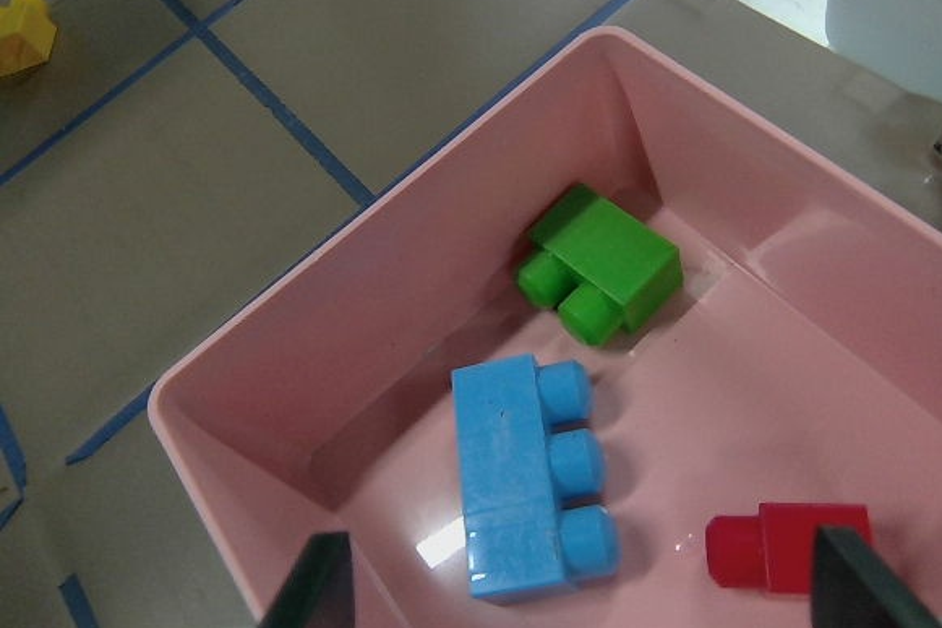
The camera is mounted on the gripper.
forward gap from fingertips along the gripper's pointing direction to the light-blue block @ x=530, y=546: 13 cm.
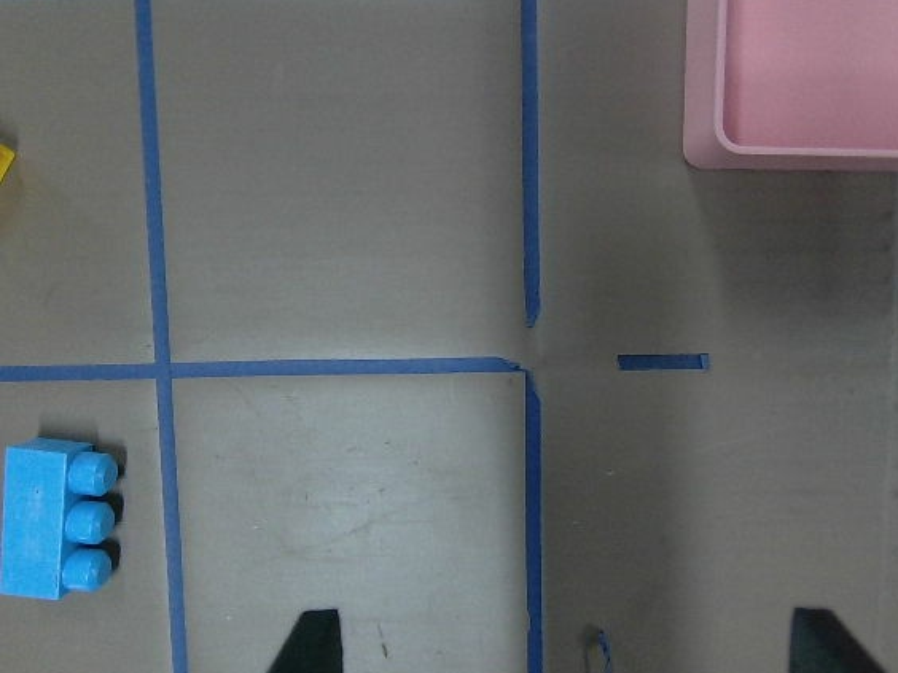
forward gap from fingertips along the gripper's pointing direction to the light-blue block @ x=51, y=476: 29 cm.
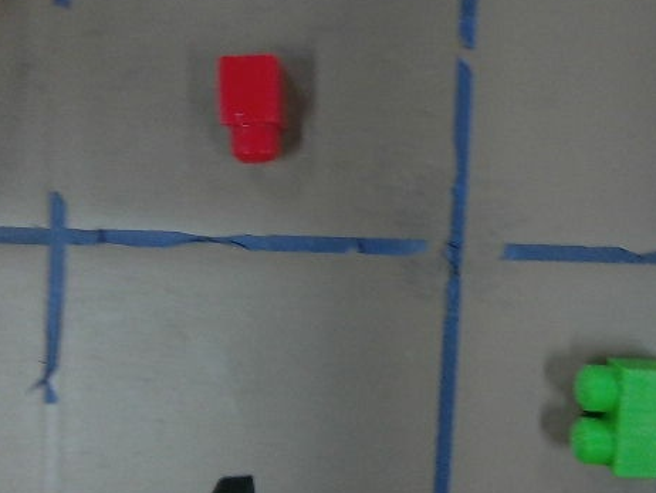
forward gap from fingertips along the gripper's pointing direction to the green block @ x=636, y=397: 21 cm.
